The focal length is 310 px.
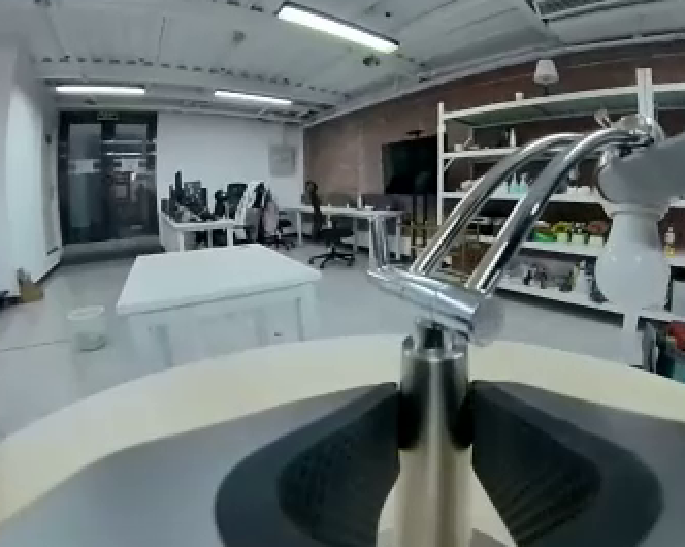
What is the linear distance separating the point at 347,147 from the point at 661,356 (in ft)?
18.743

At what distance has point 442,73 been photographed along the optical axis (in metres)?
3.587

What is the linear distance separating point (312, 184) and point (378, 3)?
256.2cm

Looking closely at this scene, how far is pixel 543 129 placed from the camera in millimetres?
2526

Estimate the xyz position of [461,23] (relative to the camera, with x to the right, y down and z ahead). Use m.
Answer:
(1.123, -2.702, 2.554)

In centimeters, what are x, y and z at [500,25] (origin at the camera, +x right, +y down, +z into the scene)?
(153.7, -267.5, 241.4)

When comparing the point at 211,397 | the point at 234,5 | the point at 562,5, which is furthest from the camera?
the point at 234,5

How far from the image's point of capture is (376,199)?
16.264ft

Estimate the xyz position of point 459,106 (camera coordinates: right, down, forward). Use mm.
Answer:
(1425, -2185, 3481)

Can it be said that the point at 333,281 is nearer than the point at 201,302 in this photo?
No

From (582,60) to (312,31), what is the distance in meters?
3.019

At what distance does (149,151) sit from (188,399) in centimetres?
616.7

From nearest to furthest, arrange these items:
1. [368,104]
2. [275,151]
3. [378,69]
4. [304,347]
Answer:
[304,347], [378,69], [368,104], [275,151]

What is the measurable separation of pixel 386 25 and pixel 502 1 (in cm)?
134.4

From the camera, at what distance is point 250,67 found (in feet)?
13.782

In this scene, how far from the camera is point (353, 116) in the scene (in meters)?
5.437

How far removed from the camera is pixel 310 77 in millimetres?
4623

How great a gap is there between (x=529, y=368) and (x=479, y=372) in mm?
85

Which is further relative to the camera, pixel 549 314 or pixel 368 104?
pixel 368 104

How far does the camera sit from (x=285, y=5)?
6.762ft

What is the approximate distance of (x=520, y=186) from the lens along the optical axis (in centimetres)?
245.3

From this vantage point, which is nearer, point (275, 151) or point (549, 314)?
point (549, 314)

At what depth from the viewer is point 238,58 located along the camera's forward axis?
3.885 metres
